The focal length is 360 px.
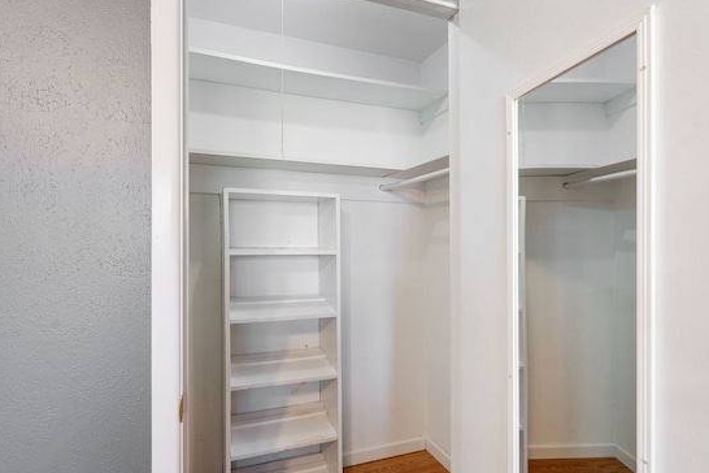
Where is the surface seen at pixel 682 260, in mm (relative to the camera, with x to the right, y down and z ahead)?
(460, 34, 525)

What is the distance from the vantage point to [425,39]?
214 cm

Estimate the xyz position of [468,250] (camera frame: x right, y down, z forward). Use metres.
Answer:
(0.31, 0.04, 1.00)

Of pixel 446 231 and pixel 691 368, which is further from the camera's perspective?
pixel 446 231

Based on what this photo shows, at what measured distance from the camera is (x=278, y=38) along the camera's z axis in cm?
205

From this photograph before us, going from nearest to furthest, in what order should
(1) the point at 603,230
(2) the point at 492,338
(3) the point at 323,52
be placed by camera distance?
(1) the point at 603,230 → (2) the point at 492,338 → (3) the point at 323,52

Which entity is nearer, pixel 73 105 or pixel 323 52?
pixel 73 105

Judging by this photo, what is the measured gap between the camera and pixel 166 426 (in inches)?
28.5

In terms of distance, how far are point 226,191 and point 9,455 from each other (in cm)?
123

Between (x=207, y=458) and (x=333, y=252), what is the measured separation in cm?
130

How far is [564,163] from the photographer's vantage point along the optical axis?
795 millimetres

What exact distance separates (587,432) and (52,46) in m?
1.29

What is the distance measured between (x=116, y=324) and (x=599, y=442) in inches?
38.1

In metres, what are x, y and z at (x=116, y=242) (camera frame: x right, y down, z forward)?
(-0.49, 0.01, 0.72)

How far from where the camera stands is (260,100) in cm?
202

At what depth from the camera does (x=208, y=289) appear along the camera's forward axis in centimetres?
192

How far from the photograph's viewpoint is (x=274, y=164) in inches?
75.3

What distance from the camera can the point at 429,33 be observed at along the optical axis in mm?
2076

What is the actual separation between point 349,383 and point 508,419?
1509 mm

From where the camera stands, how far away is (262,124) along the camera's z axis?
2024mm

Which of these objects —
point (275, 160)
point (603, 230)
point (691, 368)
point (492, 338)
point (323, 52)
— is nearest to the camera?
point (691, 368)

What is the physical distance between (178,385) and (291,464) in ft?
5.13

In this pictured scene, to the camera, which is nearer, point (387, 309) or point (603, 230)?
point (603, 230)
